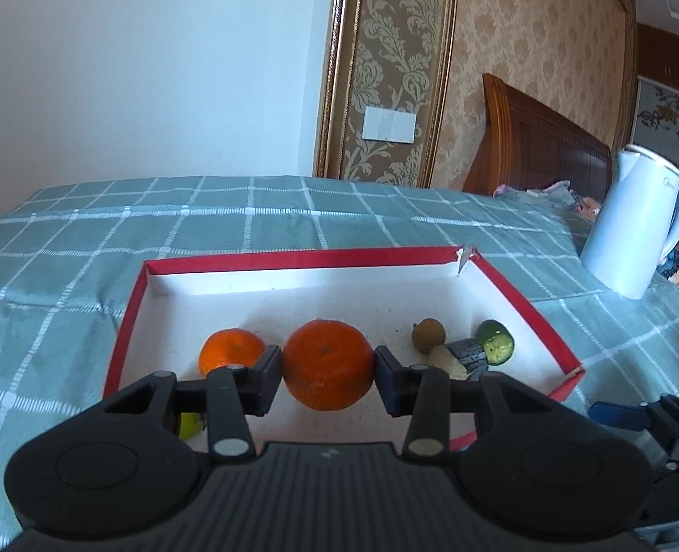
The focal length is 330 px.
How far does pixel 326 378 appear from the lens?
12.4cm

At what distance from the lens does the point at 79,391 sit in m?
0.16

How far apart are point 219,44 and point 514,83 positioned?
1.09 meters

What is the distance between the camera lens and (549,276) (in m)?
0.39

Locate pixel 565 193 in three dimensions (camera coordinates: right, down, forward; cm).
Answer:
(104.1, -37.2, 122.7)

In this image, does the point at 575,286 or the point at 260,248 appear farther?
the point at 575,286

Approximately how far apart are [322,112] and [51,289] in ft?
2.22

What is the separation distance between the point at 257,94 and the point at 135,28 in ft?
1.19

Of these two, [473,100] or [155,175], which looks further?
[473,100]

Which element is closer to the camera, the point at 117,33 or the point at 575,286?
the point at 575,286

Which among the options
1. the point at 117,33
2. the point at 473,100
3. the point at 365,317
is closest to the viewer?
the point at 365,317

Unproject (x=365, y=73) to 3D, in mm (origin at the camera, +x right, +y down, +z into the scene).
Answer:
(68, -504, 715)

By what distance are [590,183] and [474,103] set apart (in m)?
1.18

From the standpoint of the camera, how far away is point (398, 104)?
806 millimetres

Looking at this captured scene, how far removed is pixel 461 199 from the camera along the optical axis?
61.8cm

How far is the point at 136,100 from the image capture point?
1.890ft

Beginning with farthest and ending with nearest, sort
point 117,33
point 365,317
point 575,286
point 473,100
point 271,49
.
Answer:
point 473,100, point 271,49, point 117,33, point 575,286, point 365,317

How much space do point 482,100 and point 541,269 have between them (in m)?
0.89

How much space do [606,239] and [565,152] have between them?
48.61 inches

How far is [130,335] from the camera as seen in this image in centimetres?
18.4

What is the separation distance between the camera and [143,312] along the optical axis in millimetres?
217

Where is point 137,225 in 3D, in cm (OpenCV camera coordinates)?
(-25.4, -6.3, 36.0)

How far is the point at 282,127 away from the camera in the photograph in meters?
0.78
